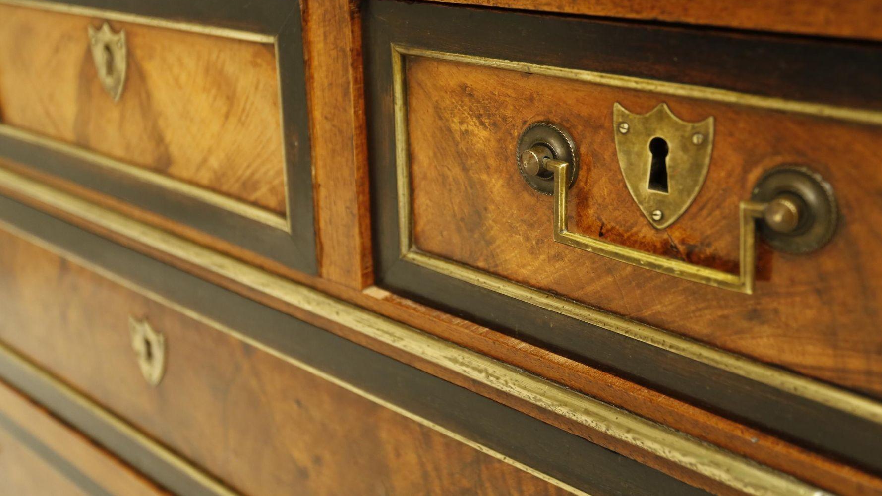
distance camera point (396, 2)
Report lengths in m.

~0.505 m

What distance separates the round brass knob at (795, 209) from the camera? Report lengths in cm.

~41.5 cm

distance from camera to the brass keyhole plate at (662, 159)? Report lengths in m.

~0.449 m

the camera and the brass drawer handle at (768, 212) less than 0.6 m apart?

yes

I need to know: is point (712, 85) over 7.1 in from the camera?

yes

